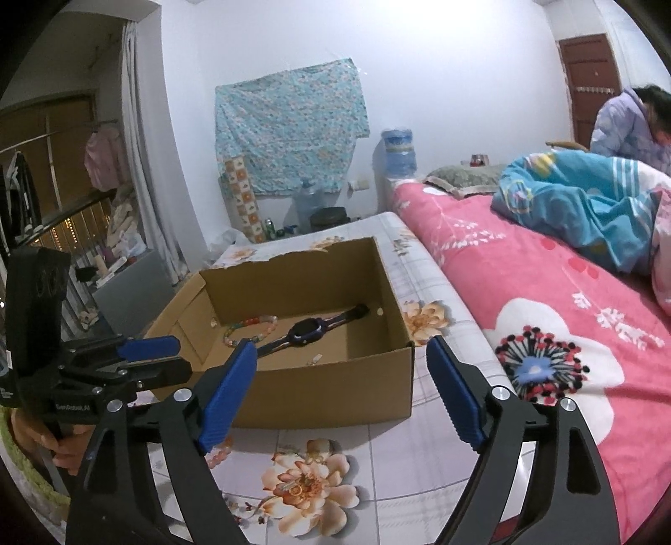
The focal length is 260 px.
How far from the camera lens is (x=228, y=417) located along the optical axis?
7.5 cm

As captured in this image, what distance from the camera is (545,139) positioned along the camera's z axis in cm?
166.7

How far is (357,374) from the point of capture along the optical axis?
0.184 metres

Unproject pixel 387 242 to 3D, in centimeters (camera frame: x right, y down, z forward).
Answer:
(10.0, -7.6, 57.8)

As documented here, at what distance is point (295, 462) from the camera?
20.5 cm

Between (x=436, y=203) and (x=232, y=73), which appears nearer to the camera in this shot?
(x=436, y=203)

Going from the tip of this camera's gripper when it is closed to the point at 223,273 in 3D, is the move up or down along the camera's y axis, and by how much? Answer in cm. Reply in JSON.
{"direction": "up", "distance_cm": 4.1}

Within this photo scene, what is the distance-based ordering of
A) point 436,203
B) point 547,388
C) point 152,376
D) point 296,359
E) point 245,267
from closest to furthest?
point 152,376 < point 547,388 < point 296,359 < point 245,267 < point 436,203

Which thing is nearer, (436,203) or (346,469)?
(346,469)

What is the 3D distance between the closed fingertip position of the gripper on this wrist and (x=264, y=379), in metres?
0.095

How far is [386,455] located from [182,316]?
32.1 centimetres

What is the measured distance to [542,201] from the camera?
437mm

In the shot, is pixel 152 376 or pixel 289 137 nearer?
pixel 152 376

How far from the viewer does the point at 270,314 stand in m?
0.417

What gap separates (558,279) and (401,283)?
274mm

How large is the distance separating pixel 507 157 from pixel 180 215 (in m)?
2.804

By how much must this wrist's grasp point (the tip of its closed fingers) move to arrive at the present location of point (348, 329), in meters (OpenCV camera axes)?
(0.006, 0.040, 0.236)

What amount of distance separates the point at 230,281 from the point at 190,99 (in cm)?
204.0

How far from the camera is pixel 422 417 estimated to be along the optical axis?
0.223m

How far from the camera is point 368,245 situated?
1.190ft

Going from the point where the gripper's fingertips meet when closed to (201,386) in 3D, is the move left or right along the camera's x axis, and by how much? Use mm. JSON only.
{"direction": "left", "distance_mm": 51}

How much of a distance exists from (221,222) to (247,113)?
0.971 meters

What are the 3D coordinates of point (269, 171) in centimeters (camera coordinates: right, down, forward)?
(-63.0, -89.8, 201.6)

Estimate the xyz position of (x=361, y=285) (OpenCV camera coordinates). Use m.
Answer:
(0.027, 0.014, 0.391)

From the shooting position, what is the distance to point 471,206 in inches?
25.24

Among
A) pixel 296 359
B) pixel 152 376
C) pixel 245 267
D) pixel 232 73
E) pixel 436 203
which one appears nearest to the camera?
pixel 152 376

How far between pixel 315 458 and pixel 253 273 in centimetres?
27.6
